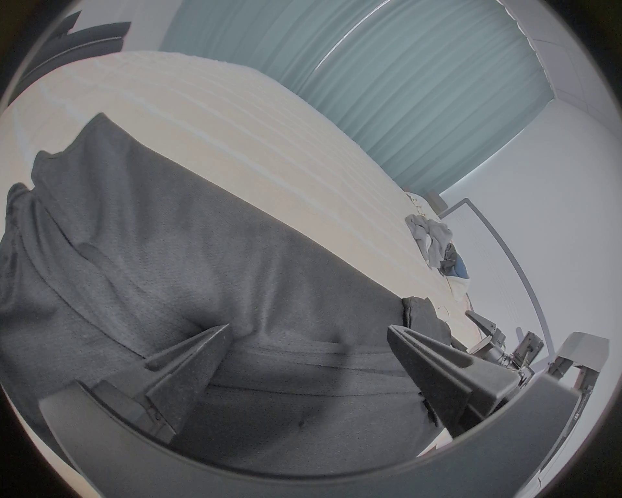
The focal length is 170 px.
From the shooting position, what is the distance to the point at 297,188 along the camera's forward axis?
213mm

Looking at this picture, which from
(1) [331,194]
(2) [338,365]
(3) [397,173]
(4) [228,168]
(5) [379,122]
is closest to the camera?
(2) [338,365]

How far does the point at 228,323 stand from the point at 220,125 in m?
0.248

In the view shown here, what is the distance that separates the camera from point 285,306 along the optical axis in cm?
11.3

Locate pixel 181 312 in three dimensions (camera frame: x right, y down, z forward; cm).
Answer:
(-6.8, 3.3, 7.3)

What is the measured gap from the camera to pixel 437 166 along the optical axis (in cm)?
134.3

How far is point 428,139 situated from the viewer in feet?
3.818

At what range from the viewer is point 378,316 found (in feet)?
0.574

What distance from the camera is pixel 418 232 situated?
0.529m

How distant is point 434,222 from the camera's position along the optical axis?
0.557 meters

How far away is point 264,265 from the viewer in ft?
0.391

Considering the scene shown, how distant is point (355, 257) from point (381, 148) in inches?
61.68

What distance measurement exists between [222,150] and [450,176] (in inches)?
84.03

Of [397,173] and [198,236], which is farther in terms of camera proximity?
[397,173]

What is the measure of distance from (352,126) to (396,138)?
0.414 metres

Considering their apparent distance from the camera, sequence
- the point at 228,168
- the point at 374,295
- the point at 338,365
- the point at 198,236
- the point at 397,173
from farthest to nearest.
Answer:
the point at 397,173
the point at 374,295
the point at 228,168
the point at 338,365
the point at 198,236

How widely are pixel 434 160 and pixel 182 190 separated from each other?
1.974 meters

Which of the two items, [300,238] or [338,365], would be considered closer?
[338,365]

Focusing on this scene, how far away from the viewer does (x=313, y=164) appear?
0.294 metres

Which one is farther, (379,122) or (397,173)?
(397,173)

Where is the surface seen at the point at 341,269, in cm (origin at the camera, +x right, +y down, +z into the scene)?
(3.3, 2.0, 17.3)

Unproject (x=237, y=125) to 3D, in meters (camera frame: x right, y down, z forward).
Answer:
(-0.111, -0.191, 0.209)

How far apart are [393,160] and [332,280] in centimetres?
170.3
